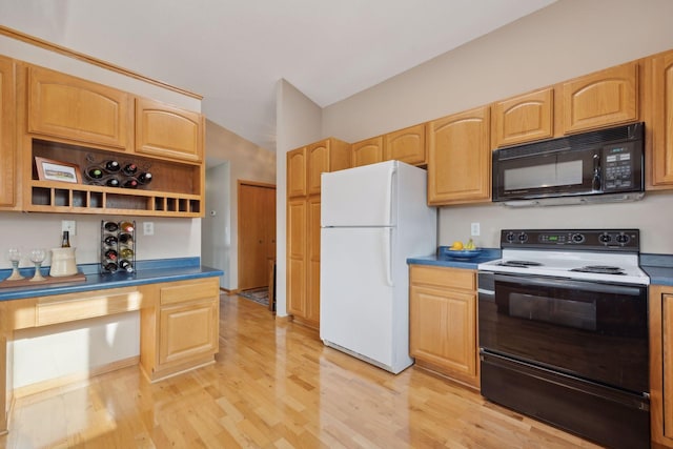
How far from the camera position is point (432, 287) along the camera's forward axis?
2279 mm

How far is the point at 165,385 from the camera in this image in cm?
215

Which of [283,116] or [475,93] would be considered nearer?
[475,93]

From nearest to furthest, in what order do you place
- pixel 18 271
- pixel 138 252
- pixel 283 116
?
pixel 18 271 < pixel 138 252 < pixel 283 116

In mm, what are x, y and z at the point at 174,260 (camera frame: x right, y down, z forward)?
(-1464, 322, 2660)

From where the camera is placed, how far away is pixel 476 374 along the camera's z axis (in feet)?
6.71

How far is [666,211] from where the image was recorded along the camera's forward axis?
5.97 feet

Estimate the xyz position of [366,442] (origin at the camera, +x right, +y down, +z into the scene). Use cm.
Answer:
(16, 118, 160)

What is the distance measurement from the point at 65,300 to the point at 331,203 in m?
1.98

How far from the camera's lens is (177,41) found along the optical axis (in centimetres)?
298

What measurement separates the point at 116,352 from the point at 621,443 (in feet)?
10.9

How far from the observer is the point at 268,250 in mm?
5691

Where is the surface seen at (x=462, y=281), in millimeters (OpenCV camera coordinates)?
(901, 407, 2115)

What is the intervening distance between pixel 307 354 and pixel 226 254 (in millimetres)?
3063

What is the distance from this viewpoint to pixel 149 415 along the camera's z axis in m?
1.81

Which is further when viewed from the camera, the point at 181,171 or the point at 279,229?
the point at 279,229

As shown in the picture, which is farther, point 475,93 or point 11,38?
point 475,93

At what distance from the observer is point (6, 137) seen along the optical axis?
1.78 metres

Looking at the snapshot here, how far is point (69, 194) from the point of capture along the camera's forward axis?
6.61 feet

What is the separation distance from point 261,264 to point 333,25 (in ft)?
13.4

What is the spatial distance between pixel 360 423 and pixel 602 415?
4.22 feet

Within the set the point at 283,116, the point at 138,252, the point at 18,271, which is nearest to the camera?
the point at 18,271

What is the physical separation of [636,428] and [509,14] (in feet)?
9.45
